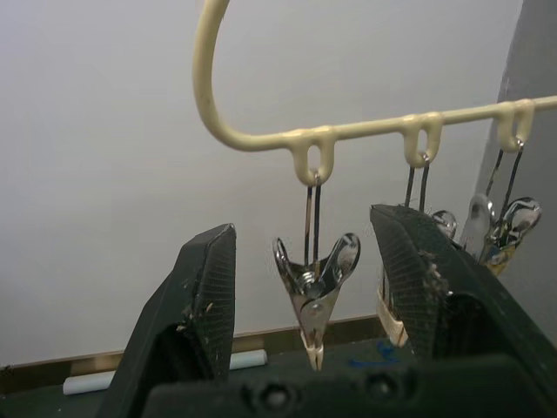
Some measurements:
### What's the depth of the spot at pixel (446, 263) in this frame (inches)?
2.7

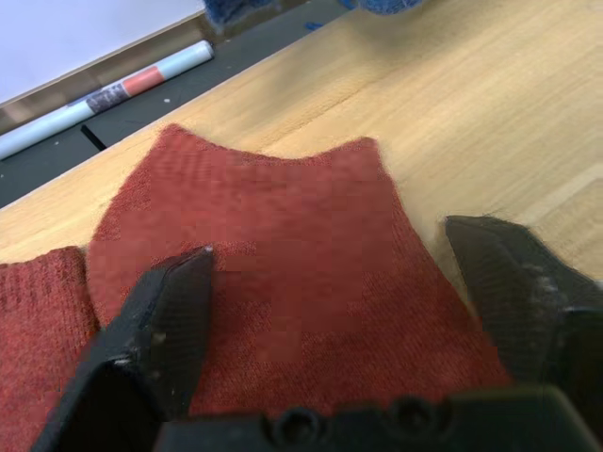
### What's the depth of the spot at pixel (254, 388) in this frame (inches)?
3.6

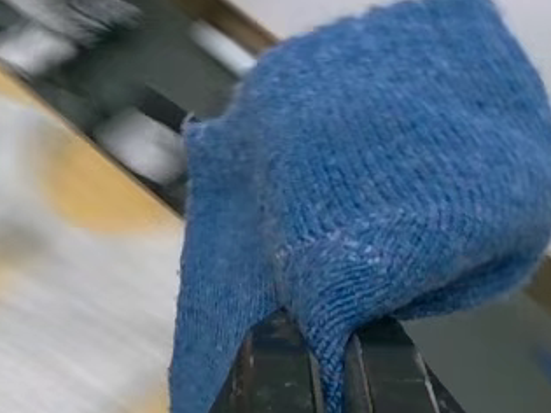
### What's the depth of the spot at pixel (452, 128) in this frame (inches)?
3.9

